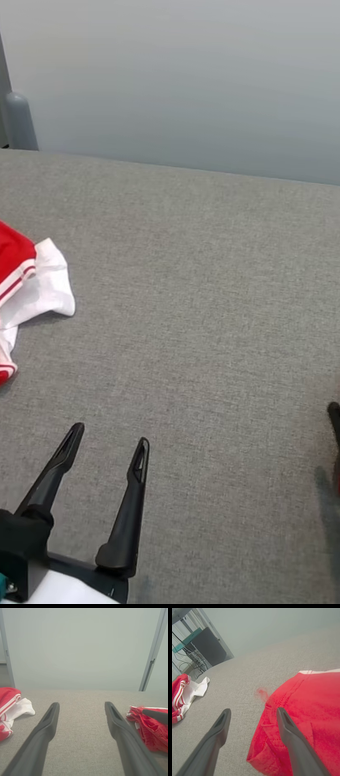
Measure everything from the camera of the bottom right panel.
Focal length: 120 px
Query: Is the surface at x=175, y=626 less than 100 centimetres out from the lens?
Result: no
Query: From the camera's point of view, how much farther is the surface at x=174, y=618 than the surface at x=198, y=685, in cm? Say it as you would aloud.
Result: ninety-three centimetres
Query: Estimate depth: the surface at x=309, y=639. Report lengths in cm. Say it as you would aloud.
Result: twenty-eight centimetres
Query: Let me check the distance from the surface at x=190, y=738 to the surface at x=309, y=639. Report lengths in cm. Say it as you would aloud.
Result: thirty-six centimetres
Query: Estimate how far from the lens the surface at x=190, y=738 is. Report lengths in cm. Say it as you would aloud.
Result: twenty-five centimetres
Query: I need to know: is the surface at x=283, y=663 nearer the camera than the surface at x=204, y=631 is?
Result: yes
